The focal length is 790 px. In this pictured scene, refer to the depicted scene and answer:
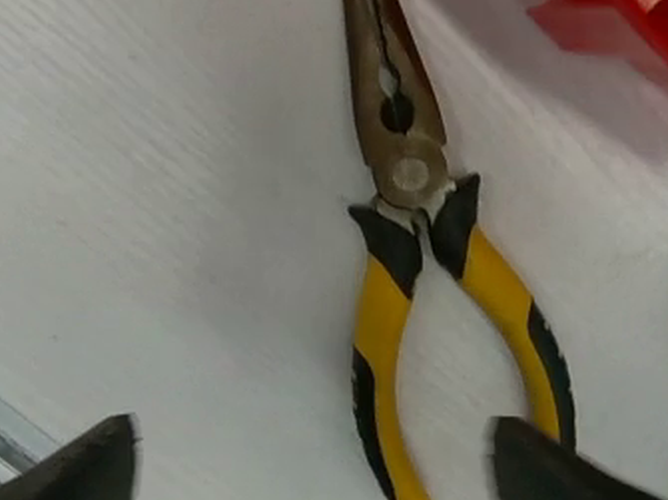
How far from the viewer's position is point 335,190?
21.2cm

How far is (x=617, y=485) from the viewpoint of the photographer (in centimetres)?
10.3

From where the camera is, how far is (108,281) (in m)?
0.22

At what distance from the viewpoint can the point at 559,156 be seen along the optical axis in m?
0.21

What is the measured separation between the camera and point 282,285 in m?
0.22

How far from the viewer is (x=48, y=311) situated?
22.1 centimetres

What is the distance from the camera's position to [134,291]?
21.9cm

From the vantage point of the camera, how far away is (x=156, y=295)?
0.721 feet

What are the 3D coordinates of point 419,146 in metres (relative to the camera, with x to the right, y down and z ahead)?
(0.021, -0.026, 0.200)

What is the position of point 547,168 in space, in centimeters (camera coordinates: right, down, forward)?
(5.6, -2.1, 21.0)

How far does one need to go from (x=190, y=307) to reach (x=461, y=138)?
87 millimetres

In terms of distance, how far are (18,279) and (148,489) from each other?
7.4cm

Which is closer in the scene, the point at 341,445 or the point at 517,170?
the point at 517,170

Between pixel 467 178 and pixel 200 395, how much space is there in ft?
0.32

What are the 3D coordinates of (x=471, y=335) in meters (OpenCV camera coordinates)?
(0.039, 0.024, 0.222)

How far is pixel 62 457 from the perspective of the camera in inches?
4.59

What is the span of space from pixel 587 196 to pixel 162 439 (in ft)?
0.46

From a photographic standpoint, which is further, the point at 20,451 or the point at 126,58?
the point at 20,451

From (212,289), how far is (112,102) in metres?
0.06

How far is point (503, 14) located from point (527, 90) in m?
0.02
